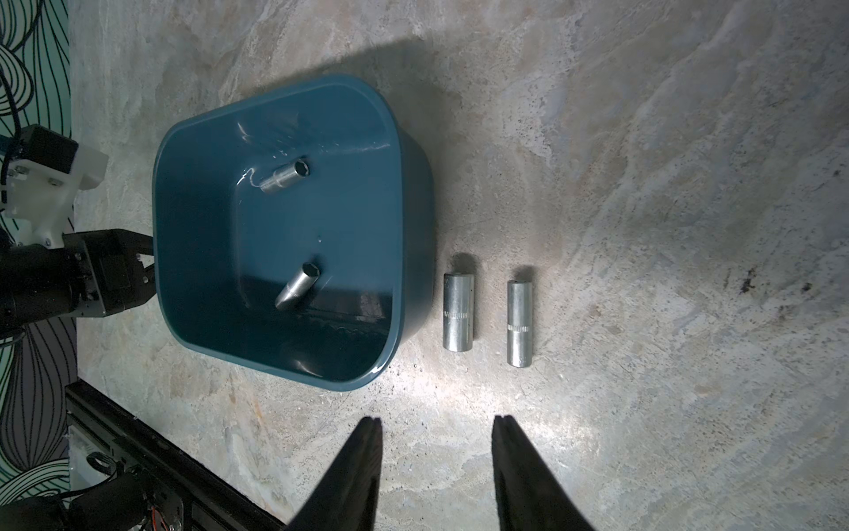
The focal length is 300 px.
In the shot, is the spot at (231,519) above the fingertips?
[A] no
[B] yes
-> A
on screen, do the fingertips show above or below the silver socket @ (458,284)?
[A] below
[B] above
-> A
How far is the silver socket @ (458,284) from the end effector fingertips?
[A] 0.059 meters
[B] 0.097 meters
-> B
